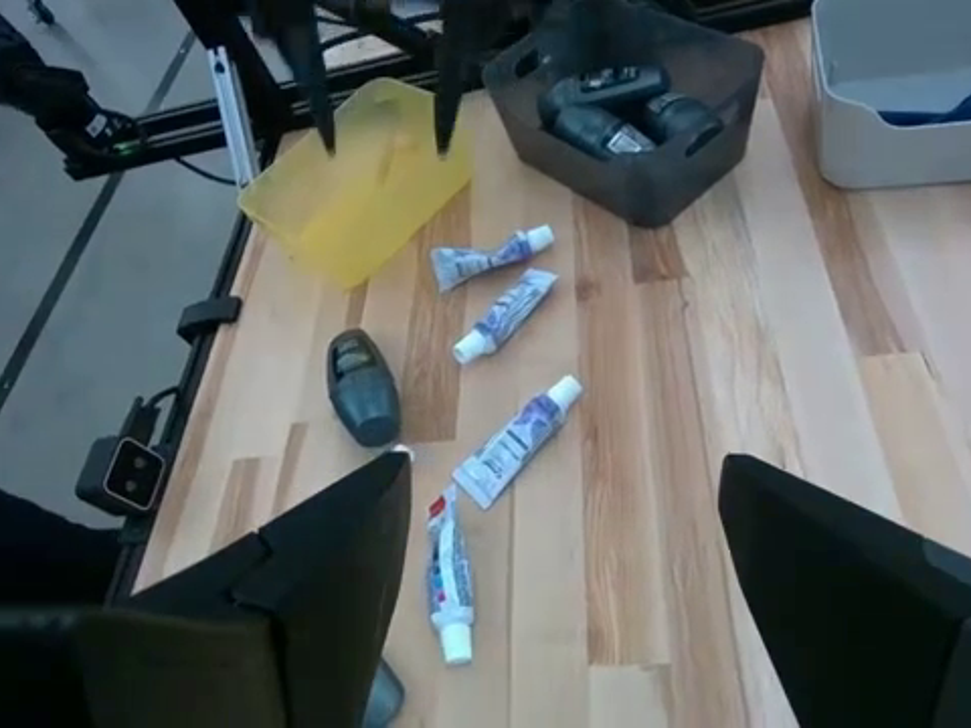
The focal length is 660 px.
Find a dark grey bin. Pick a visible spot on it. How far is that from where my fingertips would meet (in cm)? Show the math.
Where the fingertips would meet: pixel (568, 480), depth ≈ 10.9 cm
Dark grey bin: pixel (595, 33), depth ≈ 58.5 cm
Ahead = object depth - fingertip depth = 58.5 - 10.9 = 47.6 cm
Right of the fingertips ≈ 7.1 cm
Down from the fingertips ≈ -31.8 cm
Straight-line distance = √(ahead² + right² + down²) = √(47.6² + 7.1² + (-31.8)²) = 57.7 cm
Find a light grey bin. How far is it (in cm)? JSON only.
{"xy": [905, 51], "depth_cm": 51.5}
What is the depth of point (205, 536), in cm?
46.7
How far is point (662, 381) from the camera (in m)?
0.441
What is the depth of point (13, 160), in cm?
283.6
